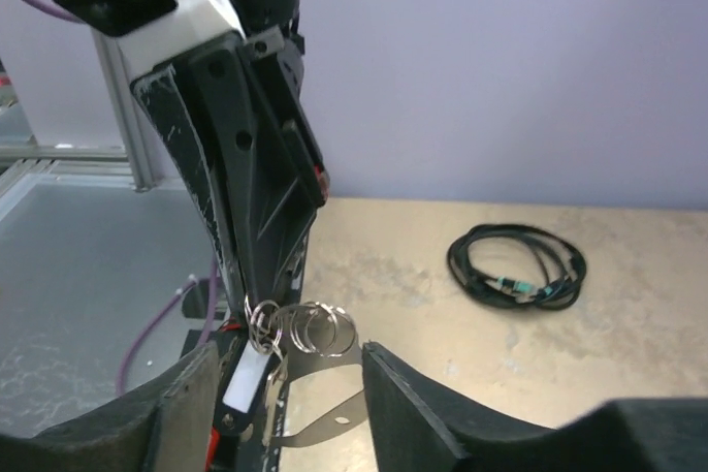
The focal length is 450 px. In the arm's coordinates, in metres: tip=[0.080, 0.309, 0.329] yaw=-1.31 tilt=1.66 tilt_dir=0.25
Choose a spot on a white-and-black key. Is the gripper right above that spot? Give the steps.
White-and-black key: pixel (248, 376)
Where the gripper would land: below the image
Offset right in the image ≈ -0.020 m
Offset up in the image ≈ 0.019 m
Image right, in the arm's axes = (cos(yaw), sin(yaw)) = (cos(-1.31), sin(-1.31)) = (0.258, -0.966)
Image up, in the arm's axes = (-sin(yaw), cos(yaw)) = (0.966, 0.258)
Move = offset right · image right + offset up · image up = -0.020 · (0.258, -0.966) + 0.019 · (0.966, 0.258) = (0.013, 0.024) m
Goal = tip + move = (0.080, 0.309) + (0.013, 0.024) = (0.093, 0.333) m
Distance to move = √(0.013² + 0.024²) = 0.027 m
Lined up (within 0.02 m)? 0.027 ≥ 0.02, so no
